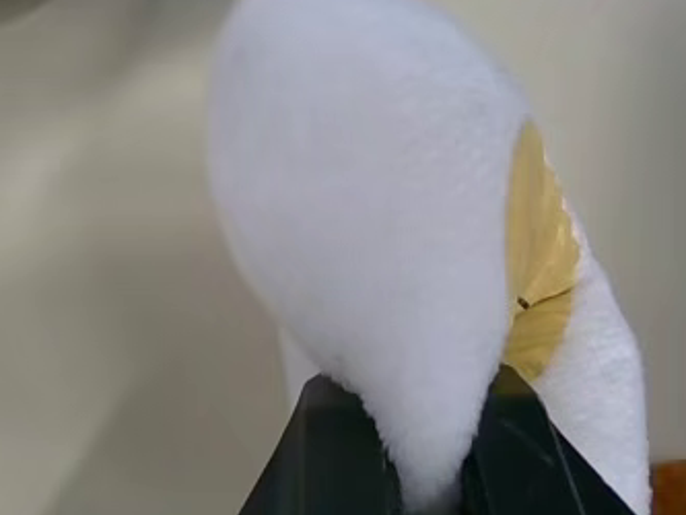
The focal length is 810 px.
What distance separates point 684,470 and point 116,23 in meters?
0.135

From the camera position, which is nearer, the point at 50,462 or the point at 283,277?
the point at 283,277

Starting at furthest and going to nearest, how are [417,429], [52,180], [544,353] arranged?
[52,180] > [544,353] > [417,429]

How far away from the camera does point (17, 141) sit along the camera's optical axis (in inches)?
5.74

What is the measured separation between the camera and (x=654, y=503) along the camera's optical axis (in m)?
0.113

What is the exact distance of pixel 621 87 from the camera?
0.581ft

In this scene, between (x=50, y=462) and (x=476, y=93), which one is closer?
(x=476, y=93)

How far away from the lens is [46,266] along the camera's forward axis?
0.427ft

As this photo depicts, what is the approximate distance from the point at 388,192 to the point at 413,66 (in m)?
0.016

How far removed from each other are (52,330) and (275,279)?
0.182 ft

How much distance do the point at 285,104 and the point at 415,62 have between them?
1.4 centimetres

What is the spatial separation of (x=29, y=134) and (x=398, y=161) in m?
0.094

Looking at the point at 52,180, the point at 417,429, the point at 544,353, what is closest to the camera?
the point at 417,429

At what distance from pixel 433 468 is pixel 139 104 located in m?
0.110

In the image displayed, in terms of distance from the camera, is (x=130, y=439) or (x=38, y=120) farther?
(x=38, y=120)

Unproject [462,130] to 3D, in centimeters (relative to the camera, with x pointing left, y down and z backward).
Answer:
(-1.2, -1.3, -8.2)

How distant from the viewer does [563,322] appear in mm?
101

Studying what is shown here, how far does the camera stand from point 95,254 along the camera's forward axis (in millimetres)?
133

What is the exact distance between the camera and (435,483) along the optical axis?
0.067m

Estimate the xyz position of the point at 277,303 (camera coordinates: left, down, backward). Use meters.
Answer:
(0.007, 0.005, -0.084)

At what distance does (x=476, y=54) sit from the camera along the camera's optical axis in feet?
0.303

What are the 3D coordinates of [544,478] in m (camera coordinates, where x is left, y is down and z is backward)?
(-0.016, 0.018, -0.064)

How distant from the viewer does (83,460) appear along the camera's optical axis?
0.112 meters
